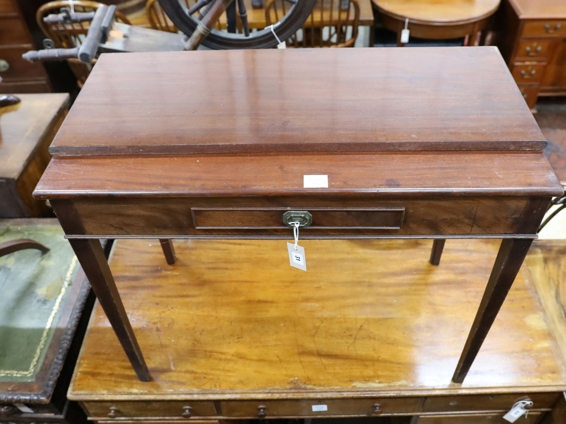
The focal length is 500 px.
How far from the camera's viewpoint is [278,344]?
58.2 inches

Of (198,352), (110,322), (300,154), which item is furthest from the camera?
(198,352)

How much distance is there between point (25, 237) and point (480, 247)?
1666mm

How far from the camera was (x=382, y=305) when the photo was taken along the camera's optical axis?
1561 mm

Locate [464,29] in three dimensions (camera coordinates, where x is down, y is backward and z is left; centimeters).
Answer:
(-100, -268, -99)

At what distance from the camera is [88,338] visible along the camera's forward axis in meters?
1.52

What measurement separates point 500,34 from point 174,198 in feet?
8.69

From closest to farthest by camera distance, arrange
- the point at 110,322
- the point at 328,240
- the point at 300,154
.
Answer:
the point at 300,154 < the point at 110,322 < the point at 328,240

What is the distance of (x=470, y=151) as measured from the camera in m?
0.98

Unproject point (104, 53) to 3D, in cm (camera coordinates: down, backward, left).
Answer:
(-49, -153, 55)

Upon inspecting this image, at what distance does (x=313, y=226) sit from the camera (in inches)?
39.7

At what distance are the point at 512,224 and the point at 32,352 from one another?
4.64 ft

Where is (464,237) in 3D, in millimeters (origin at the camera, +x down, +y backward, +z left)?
(52, -1006, -371)

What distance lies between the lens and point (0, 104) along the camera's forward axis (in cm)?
216

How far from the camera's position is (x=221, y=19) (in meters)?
2.78

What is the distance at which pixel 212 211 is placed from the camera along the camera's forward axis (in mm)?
986

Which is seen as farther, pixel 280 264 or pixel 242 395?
pixel 280 264

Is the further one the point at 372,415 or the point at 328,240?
the point at 328,240

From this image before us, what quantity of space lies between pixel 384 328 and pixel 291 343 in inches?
11.3

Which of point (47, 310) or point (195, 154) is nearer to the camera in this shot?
point (195, 154)

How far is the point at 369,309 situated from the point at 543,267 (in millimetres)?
630

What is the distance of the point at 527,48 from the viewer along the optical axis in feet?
8.81

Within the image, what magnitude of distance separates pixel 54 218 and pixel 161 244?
1.93 ft
